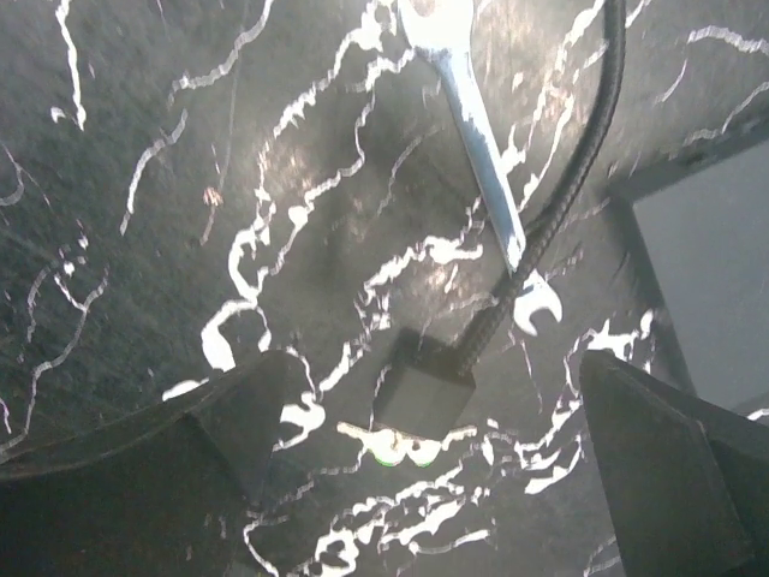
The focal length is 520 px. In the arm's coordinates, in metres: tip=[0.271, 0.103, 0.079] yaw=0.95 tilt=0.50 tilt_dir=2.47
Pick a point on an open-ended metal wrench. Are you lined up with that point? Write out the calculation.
Open-ended metal wrench: pixel (478, 132)
Where the gripper would land: (429, 281)
Error right in the image ≈ 0.019 m
Error up in the image ≈ 0.058 m
Image right, in the arm's axes = (cos(yaw), sin(yaw)) = (cos(0.95), sin(0.95)) = (0.582, 0.813)
Image up, in the arm's axes = (-sin(yaw), cos(yaw)) = (-0.813, 0.582)
Move = error right · image right + error up · image up = 0.019 · (0.582, 0.813) + 0.058 · (-0.813, 0.582) = (-0.036, 0.049) m
Goal = tip + move = (0.271, 0.103) + (-0.036, 0.049) = (0.235, 0.152) m
Length of the move = √((-0.036)² + 0.049²) = 0.061 m
Lined up (within 0.02 m)? 0.061 ≥ 0.02, so no
